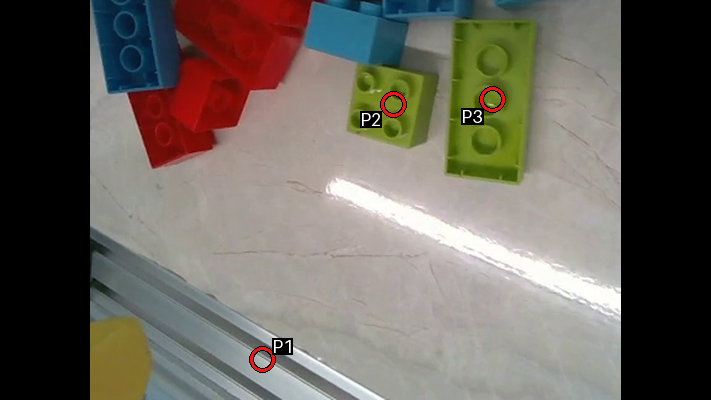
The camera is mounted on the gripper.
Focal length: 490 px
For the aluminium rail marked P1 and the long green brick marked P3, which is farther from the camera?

The aluminium rail.

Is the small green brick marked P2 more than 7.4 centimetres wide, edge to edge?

No.

